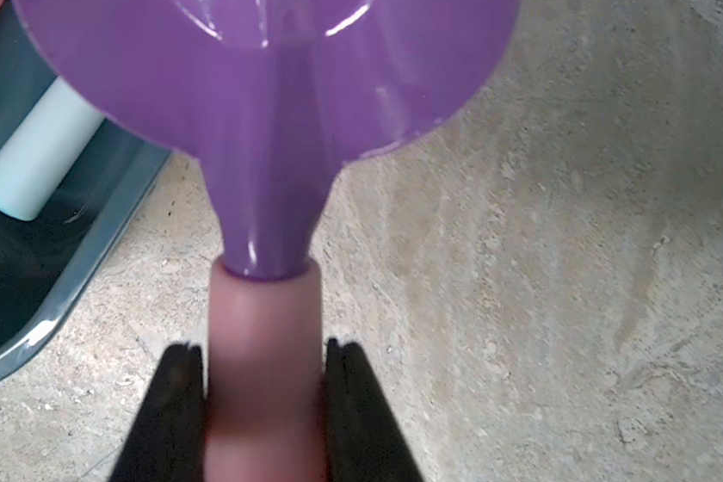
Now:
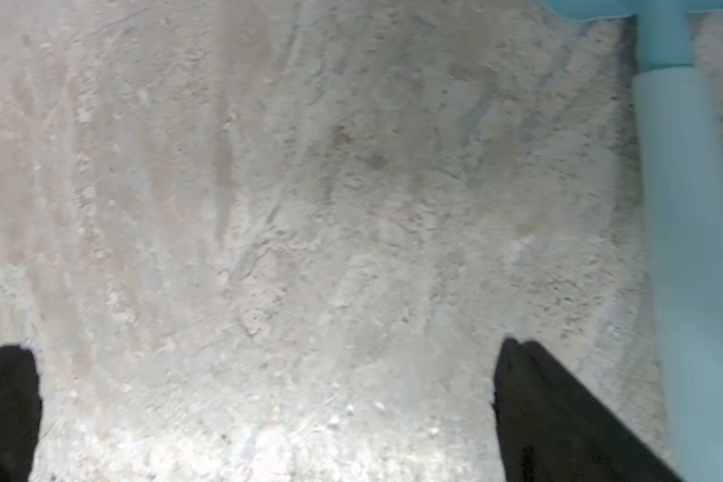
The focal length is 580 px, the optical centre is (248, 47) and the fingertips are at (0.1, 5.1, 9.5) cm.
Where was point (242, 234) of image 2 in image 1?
[642, 349]
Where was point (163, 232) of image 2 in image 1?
[560, 312]
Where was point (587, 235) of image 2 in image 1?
out of view
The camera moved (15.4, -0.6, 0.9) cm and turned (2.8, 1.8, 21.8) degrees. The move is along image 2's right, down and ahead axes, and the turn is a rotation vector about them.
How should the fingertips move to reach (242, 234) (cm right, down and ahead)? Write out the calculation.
In image 1: (642, 349)
Lens distortion: small
Corrected for the turn = (642, 349) rotated by (-2.8, -1.8, -21.8) degrees = (712, 212)
Shift in x = 712 - 242 = 470 px
Pixels from centre = 712 - 248 = 464 px
Depth = (focal length * move right - pixels from centre * move ahead) / shift = (580 * 15.4 - 464 * 0.9) / 470 = (8932 - 417.6) / 470 = 8514.4 / 470 = 18.1 cm
Right of the camera: about -0.2 cm
Down from the camera: about 5.4 cm
Offset = (right, down, depth) - fingertips = (-0.2, 5.4, 18.1) - (0.1, 5.1, 9.5) = (-0.3, 0.3, 8.6) cm
Would closing now pinch that exact spot? no
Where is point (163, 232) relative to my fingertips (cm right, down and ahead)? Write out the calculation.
In image 1: (560, 312)
Lens distortion: small
Corrected for the turn = (560, 312) rotated by (-2.8, -1.8, -21.8) degrees = (623, 208)
Shift in x = 623 - 163 = 460 px
Pixels from centre = 623 - 248 = 375 px
Depth = (focal length * move right - pixels from centre * move ahead) / shift = (580 * 15.4 - 375 * 0.9) / 460 = (8932 - 337.5) / 460 = 8594.5 / 460 = 18.7 cm
Right of the camera: about -2.8 cm
Down from the camera: about 5.6 cm
Offset = (right, down, depth) - fingertips = (-2.8, 5.6, 18.7) - (0.1, 5.1, 9.5) = (-2.9, 0.5, 9.2) cm
Would closing now pinch that exact spot? no
